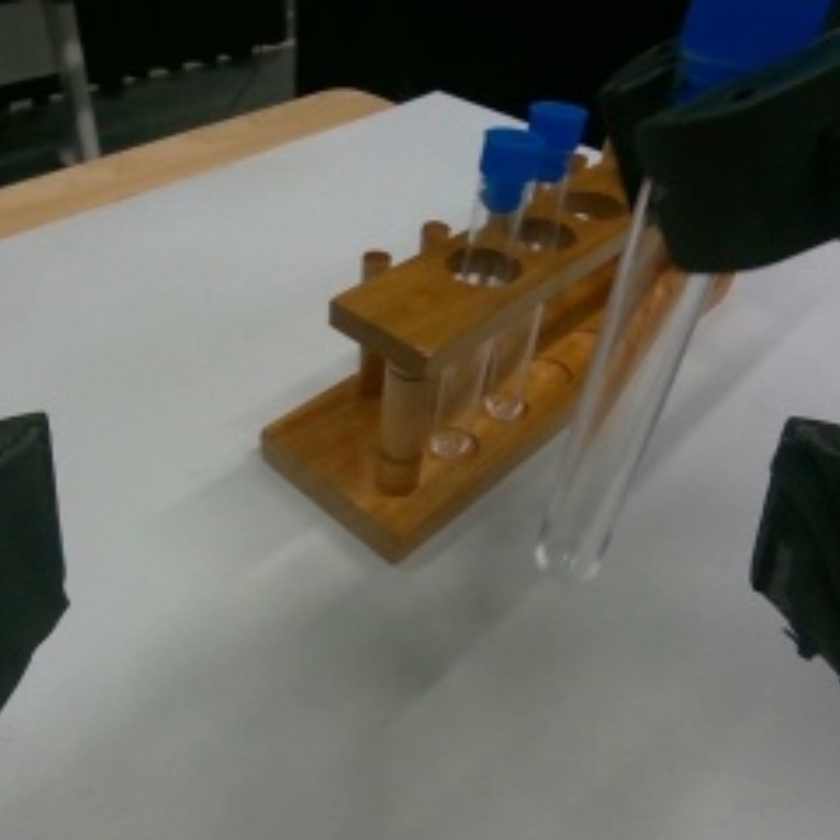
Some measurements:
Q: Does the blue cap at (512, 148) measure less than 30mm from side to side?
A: yes
